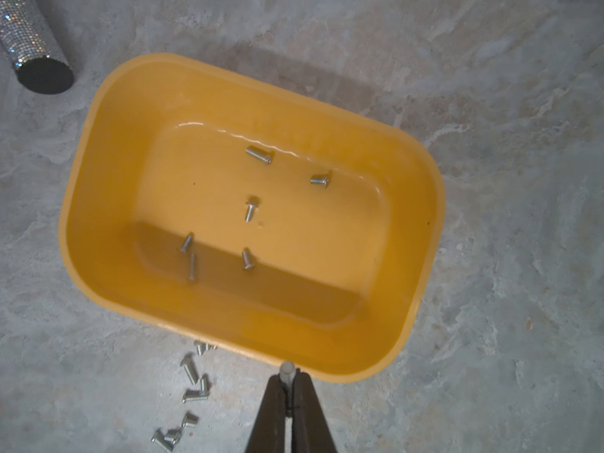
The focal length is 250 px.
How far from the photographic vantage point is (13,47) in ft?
0.634

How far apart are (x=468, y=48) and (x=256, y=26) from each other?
0.641ft

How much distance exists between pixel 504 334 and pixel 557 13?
0.277m

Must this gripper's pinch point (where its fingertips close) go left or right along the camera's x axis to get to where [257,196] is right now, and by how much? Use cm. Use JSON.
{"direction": "left", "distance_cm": 3.6}

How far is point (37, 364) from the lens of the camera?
22.1 cm

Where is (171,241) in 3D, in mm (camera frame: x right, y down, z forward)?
(-121, 14, 226)

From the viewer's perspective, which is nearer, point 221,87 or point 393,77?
point 221,87

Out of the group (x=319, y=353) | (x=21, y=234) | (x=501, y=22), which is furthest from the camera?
(x=501, y=22)

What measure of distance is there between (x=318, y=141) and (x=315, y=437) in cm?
18.9

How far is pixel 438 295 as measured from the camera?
239 millimetres

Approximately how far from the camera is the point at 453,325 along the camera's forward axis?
239mm

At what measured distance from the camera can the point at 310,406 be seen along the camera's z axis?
73 millimetres

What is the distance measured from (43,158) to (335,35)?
0.294 metres

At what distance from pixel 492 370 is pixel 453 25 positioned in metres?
0.298

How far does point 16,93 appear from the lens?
9.08 inches

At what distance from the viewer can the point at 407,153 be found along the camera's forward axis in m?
0.181

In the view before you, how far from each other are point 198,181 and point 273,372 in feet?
0.583

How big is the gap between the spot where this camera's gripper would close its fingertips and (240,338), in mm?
91

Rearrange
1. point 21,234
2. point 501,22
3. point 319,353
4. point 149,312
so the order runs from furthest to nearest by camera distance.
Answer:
point 501,22
point 21,234
point 319,353
point 149,312

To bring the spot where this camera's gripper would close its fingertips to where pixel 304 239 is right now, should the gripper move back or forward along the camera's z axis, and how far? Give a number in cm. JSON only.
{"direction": "forward", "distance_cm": 14.0}

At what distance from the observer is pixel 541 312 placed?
244 millimetres

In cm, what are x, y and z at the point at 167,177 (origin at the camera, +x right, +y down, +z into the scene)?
(-12.4, -4.1, 22.9)

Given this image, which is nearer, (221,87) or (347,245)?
(221,87)

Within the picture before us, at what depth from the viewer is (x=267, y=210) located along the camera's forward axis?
23.1cm

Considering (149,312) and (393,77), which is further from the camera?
(393,77)

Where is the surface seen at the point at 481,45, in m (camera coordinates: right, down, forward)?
(0.163, -0.153, 0.250)

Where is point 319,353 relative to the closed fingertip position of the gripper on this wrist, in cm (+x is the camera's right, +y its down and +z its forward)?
(1.8, 3.4, 9.6)
